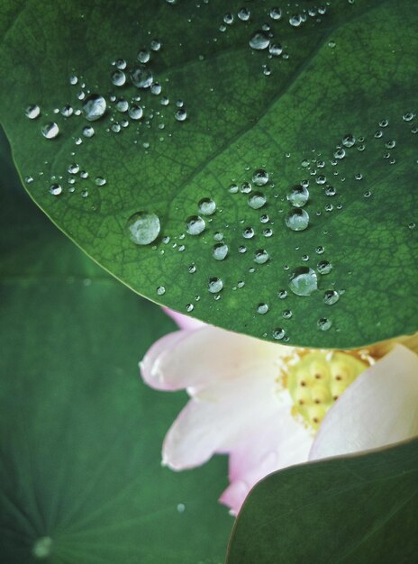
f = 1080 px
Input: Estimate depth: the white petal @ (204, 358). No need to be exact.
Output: 468 mm
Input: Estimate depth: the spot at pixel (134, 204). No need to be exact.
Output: 358 mm
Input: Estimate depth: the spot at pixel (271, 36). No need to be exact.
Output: 360 mm
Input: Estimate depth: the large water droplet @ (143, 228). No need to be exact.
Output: 357 mm
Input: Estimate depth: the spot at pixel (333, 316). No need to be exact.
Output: 347 mm
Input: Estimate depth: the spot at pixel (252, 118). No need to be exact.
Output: 358 mm
